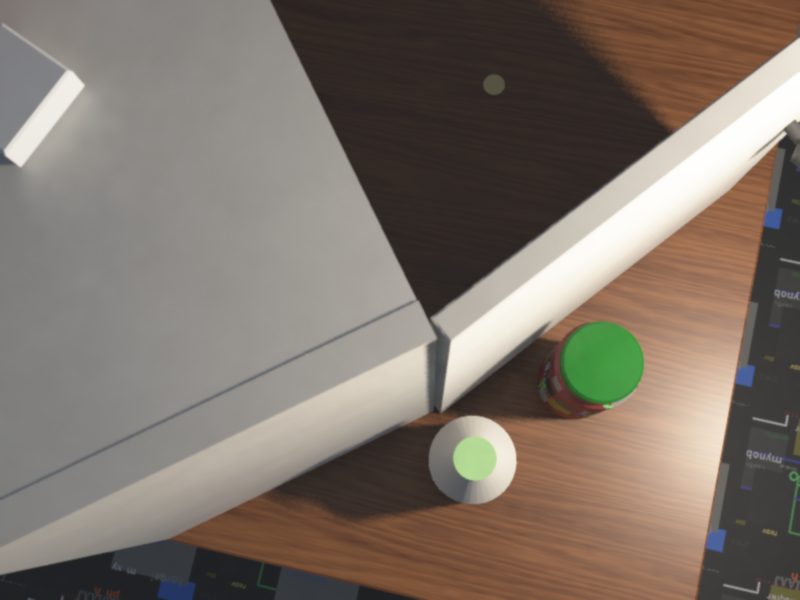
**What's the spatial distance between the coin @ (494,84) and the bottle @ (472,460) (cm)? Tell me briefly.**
Approximately 36.4 centimetres.

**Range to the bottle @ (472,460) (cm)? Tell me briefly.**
75.7 centimetres or so.

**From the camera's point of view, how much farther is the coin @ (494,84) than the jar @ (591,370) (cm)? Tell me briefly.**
Close to 19.5 centimetres.

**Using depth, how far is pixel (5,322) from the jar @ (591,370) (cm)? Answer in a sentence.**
It comes to 42.8 centimetres.

